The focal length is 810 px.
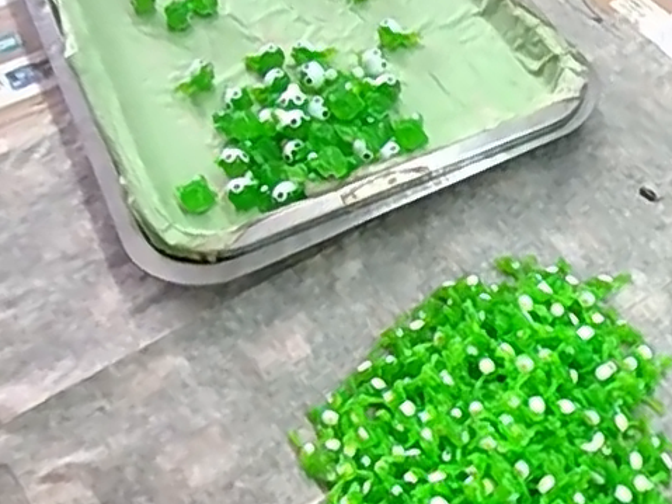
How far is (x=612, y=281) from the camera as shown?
371 millimetres

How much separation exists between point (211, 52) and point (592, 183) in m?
0.234

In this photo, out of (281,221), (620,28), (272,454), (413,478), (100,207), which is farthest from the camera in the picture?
(620,28)

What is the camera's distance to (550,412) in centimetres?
31.5

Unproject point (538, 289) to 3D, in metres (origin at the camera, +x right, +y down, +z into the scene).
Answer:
(0.091, 0.017, 0.356)

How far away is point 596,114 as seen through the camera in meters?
0.435

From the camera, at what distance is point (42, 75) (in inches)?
19.82

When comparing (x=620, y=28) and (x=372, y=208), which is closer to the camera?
(x=372, y=208)

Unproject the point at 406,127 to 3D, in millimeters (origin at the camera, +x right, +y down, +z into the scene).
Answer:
(38, -66, 426)

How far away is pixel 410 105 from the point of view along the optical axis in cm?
44.0

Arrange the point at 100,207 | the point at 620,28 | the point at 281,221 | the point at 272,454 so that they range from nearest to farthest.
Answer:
1. the point at 272,454
2. the point at 281,221
3. the point at 100,207
4. the point at 620,28

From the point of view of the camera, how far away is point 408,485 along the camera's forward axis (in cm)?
31.3

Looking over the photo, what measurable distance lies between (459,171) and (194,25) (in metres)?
0.207

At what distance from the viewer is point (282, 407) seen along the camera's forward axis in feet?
1.175

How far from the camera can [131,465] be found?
0.349 metres

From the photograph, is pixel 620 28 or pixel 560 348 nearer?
pixel 560 348

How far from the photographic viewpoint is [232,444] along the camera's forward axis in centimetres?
35.1

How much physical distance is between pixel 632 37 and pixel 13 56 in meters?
0.377

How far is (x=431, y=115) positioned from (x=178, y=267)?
6.18 inches

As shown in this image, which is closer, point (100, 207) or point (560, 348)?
point (560, 348)

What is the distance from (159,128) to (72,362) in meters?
0.135

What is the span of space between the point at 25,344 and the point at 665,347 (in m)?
0.294

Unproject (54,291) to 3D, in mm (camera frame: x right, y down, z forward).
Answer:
(-136, 19, 406)
